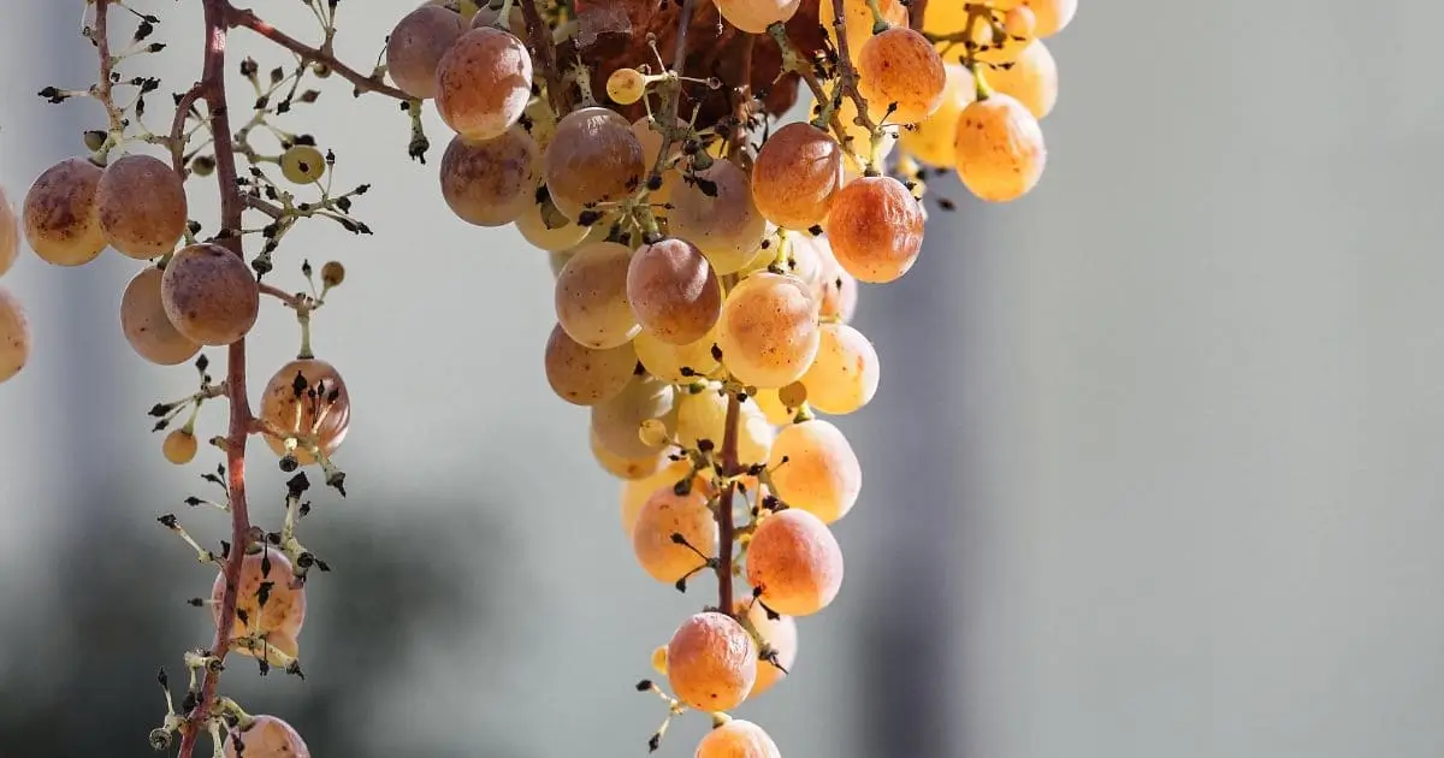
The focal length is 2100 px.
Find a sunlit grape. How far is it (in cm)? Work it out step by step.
Pixel: (768, 330)
Opposite edges: (759, 385), (775, 274)
Apparent size = sqrt((775 - 759)**2 + (385 - 274)**2) = 112 px
True size ~ 1.6 cm
Distance from the camera = focal length * true size / apparent size = 2100 * 1.6 / 112 = 30.0 cm
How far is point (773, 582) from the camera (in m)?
0.309
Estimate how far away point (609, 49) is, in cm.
31.0
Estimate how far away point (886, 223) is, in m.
0.290
